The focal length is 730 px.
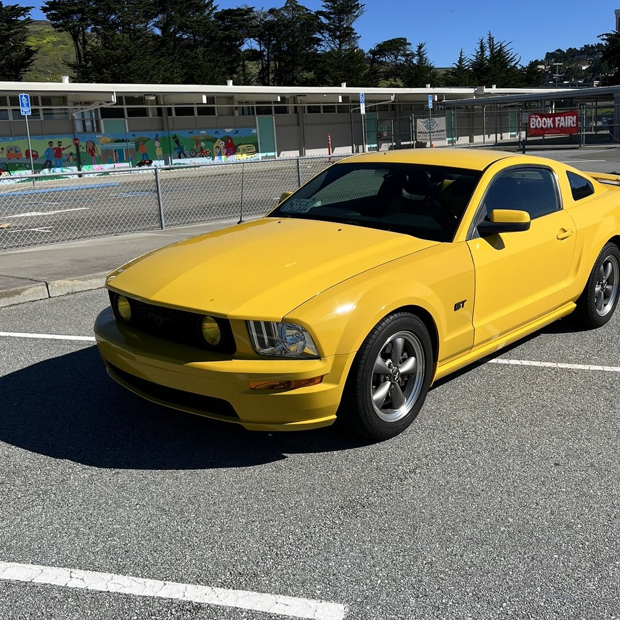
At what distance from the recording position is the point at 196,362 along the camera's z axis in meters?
3.66

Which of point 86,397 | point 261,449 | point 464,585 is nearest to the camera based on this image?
point 464,585

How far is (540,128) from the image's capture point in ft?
120

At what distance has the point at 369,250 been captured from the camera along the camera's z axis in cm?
415

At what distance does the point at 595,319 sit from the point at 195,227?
788 cm

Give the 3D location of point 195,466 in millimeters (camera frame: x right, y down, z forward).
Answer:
(-586, 803, 3780)

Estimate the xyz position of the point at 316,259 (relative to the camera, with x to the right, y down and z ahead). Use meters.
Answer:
(0.04, -0.28, 4.02)

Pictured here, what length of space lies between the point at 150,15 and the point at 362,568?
3201 inches

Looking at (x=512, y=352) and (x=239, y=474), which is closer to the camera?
(x=239, y=474)

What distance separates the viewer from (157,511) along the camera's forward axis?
3.37 metres

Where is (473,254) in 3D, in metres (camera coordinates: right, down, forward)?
(0.99, -0.34, 4.39)

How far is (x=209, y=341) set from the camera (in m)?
3.73

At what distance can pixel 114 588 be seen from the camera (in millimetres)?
2814

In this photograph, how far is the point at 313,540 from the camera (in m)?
3.10

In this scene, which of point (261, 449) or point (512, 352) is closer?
point (261, 449)

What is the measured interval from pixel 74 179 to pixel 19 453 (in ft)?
62.7

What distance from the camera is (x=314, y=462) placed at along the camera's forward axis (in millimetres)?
3811

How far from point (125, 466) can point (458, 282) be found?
210 centimetres

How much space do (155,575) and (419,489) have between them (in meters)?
1.30

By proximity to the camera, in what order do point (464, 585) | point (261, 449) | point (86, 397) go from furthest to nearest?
1. point (86, 397)
2. point (261, 449)
3. point (464, 585)

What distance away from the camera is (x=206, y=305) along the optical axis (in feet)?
12.1

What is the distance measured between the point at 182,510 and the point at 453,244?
2181 mm

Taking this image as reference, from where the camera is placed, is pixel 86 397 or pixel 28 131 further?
pixel 28 131
